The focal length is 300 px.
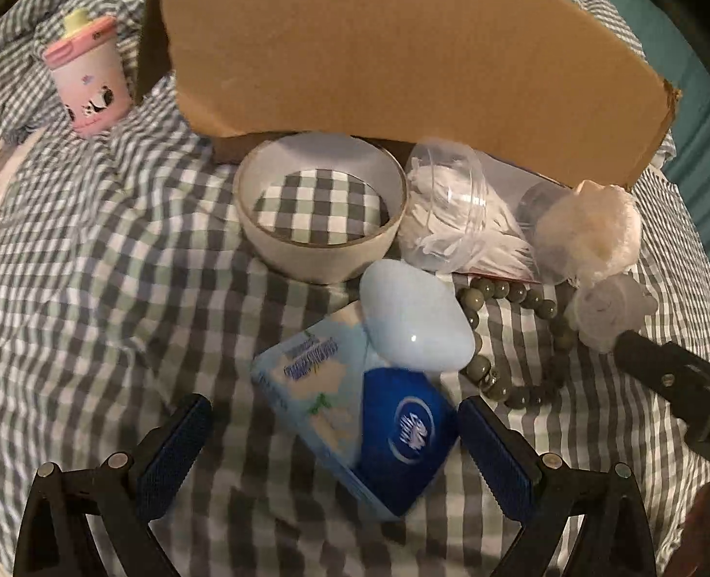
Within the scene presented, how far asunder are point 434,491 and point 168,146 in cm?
25.5

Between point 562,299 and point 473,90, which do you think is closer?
point 473,90

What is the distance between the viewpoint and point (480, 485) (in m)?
0.100

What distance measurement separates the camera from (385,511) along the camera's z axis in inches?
2.94

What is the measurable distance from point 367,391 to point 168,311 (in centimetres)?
9.6

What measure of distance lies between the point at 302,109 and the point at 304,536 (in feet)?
0.581

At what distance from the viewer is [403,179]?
0.134 meters

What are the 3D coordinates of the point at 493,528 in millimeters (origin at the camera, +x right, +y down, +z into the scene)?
(63, 102, 89)

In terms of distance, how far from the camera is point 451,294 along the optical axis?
0.118 metres

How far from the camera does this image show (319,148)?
0.152 meters

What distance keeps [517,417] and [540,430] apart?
0.057ft

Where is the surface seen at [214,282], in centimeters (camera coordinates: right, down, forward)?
(-6.5, -0.4, 12.8)

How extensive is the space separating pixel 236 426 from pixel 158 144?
19.9cm

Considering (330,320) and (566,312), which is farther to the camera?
(566,312)

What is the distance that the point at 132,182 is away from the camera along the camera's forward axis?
14.9cm

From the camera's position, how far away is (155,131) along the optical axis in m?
0.176

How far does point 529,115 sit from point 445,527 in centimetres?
18.7

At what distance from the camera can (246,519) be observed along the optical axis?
8.3cm

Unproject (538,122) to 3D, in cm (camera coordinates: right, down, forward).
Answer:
(9.1, -8.4, 11.1)

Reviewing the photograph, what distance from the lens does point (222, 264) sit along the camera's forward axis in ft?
0.435

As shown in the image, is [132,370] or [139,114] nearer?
[132,370]
